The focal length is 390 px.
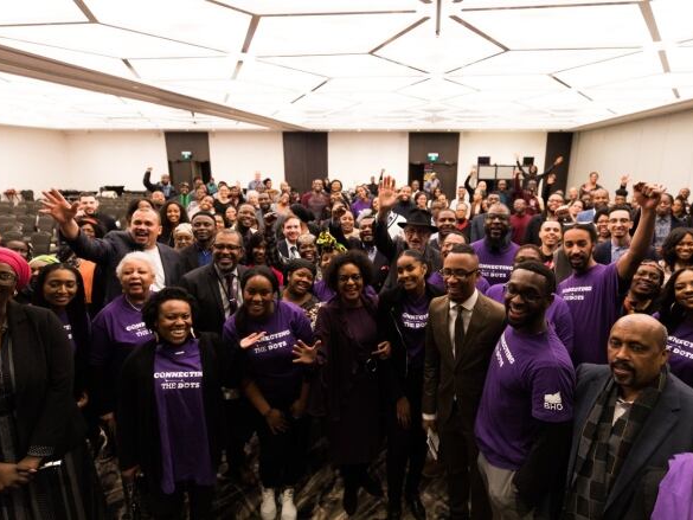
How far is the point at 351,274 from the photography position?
2197mm

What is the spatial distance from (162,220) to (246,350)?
2610 millimetres

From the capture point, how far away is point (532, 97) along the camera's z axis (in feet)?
22.5

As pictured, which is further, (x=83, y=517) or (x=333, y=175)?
(x=333, y=175)

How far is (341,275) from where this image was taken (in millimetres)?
2221

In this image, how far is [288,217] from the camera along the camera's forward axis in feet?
13.6

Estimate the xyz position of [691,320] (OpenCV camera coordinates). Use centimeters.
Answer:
(174, 30, 182)

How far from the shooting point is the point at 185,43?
4054mm

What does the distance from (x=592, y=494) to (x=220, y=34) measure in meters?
4.39

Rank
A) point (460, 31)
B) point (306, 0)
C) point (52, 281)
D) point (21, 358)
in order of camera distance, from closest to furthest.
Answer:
point (21, 358)
point (52, 281)
point (306, 0)
point (460, 31)

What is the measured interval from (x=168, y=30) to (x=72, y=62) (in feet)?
6.74

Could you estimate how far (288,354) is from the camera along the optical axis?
2.29 metres

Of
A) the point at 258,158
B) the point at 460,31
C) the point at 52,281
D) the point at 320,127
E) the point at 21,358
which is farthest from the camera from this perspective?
the point at 258,158

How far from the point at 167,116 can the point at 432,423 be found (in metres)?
11.9

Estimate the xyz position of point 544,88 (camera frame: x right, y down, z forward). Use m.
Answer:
(3.18, -2.76, 5.95)

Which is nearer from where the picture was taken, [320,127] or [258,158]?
[320,127]

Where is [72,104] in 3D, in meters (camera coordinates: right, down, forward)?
(-6.10, -3.49, 9.17)

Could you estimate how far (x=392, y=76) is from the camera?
5.41 m

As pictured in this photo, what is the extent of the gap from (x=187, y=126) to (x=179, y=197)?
6059 millimetres

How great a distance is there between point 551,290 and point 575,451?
2.10 feet

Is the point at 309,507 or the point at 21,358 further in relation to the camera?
the point at 309,507

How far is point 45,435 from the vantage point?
183cm

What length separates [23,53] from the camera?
4523 mm
